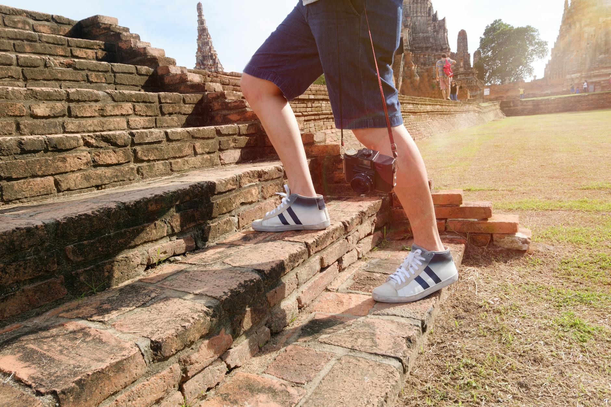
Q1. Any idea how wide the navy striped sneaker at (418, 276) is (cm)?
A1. Best guess: 12cm.

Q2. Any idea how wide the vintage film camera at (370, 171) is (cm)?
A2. Best guess: 15cm.

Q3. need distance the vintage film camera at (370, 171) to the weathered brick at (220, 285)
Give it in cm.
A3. Roughly 49cm.

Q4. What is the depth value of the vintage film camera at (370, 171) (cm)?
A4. I'd estimate 130cm.

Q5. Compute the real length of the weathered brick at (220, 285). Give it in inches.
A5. Around 10in, longest side.

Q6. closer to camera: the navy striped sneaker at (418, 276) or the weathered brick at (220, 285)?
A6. Looks like the weathered brick.

